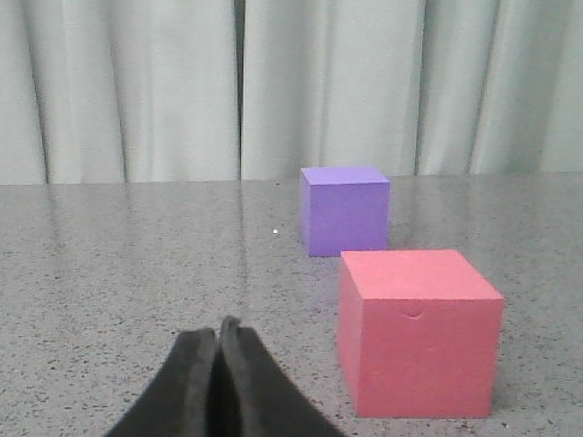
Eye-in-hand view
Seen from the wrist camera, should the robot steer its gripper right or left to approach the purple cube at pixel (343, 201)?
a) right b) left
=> a
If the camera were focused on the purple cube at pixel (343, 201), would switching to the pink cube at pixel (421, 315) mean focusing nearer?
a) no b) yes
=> b
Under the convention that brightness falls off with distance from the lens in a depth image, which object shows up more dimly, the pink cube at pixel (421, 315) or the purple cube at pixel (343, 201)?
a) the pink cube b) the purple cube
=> b
